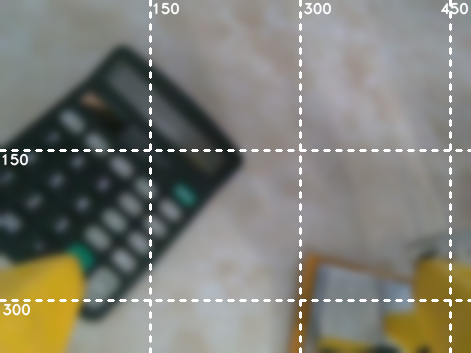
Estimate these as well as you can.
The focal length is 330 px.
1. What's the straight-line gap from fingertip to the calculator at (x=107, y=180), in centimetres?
15.0 cm
